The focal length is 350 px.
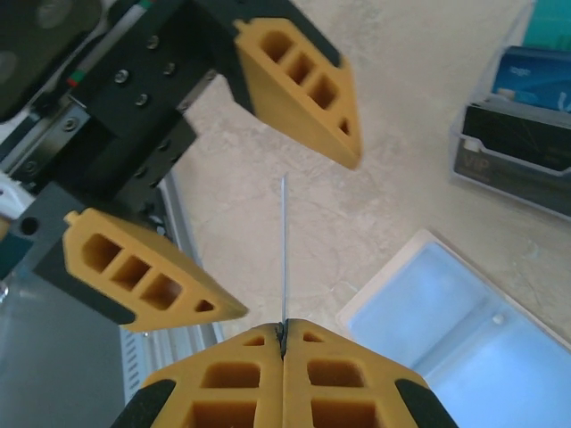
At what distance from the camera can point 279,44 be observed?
0.418 ft

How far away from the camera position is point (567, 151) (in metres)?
0.21

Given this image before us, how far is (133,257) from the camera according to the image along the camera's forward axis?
0.371 ft

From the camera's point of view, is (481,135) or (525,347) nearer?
(525,347)

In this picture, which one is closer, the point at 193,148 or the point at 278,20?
the point at 278,20

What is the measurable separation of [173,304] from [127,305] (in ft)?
0.05

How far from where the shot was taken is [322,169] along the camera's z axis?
0.38 meters

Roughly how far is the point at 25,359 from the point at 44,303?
0.10m

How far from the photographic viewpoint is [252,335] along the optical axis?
0.08m

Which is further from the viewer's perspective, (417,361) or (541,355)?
(417,361)

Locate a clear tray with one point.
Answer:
[459, 165]

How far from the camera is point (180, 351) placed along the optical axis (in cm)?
38.8

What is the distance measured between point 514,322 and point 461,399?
0.194 ft

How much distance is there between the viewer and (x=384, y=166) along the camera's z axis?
1.091ft

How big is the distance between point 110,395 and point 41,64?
1.456 ft

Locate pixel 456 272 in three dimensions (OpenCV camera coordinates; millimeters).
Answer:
(123, 43, 249)

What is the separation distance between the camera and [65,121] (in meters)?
0.12

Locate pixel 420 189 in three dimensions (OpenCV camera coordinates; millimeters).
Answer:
(118, -19, 302)
